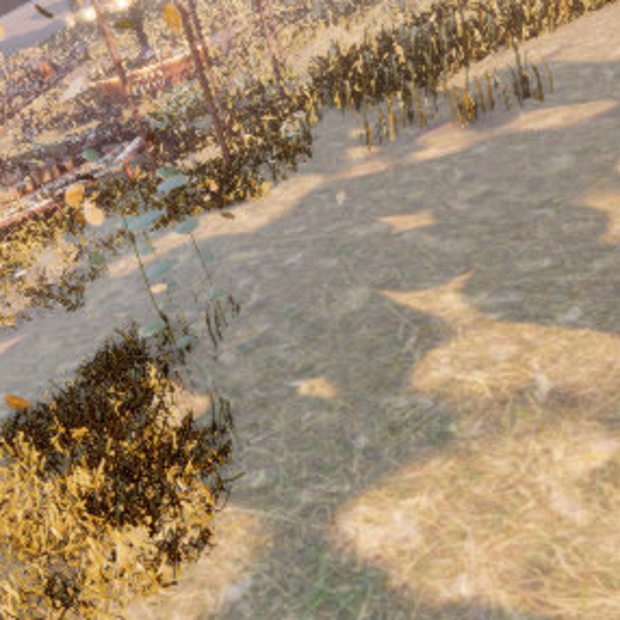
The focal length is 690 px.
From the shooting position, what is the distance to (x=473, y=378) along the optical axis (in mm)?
7753

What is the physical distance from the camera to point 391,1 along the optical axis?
37.3 meters

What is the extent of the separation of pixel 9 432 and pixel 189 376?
2.82 m

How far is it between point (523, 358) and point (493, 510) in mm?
2317

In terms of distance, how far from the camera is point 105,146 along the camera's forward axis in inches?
1220

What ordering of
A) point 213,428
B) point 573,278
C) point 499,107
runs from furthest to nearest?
point 499,107
point 573,278
point 213,428

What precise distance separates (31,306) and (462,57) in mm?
14321

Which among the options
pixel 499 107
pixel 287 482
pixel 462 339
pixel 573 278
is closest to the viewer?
pixel 287 482

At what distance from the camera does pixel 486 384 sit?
7596 mm

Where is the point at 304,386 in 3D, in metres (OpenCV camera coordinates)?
(-0.09, 0.96, 8.39)

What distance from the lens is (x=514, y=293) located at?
360 inches

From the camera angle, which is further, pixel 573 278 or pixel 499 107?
pixel 499 107

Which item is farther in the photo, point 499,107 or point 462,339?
point 499,107

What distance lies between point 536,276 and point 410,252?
2.16 meters

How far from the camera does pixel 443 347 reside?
27.6ft

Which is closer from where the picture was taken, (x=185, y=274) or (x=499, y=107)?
(x=185, y=274)

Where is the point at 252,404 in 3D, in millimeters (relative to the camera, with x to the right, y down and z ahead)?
(-719, 1171, 8331)

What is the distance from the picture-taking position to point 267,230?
13.8 metres

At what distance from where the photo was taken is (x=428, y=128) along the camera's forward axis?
56.1 ft

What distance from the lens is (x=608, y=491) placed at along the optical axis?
593 centimetres

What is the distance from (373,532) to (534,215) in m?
6.57

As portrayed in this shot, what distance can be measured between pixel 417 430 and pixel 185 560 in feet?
8.81

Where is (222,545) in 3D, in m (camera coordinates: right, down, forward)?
(-0.84, 2.24, 6.32)
